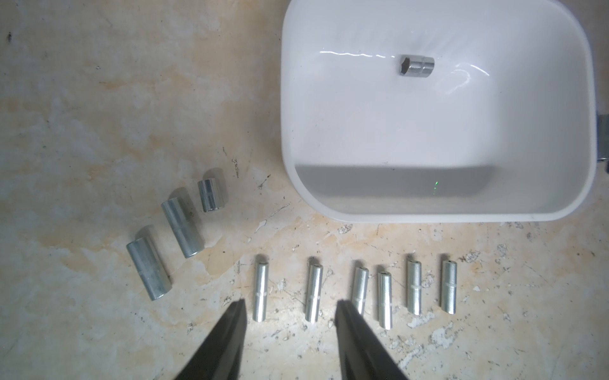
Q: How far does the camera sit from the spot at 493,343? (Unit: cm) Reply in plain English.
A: The camera is separated from the spot at 493,343 by 22.2 centimetres.
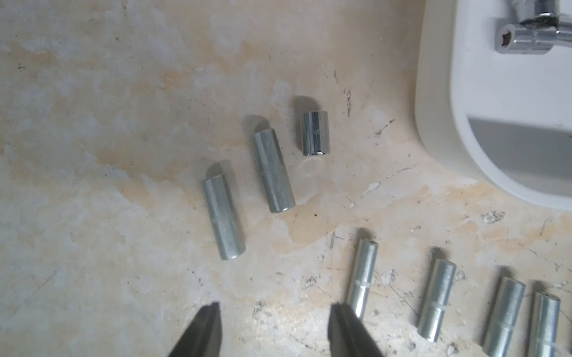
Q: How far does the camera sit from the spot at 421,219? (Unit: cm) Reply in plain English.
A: The camera is separated from the spot at 421,219 by 19.9 centimetres.
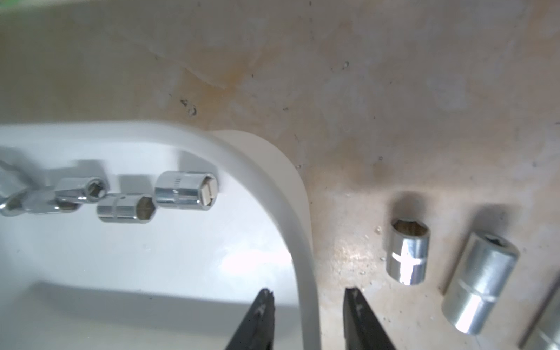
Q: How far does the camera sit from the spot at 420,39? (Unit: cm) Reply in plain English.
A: The camera is separated from the spot at 420,39 by 10.2 centimetres.
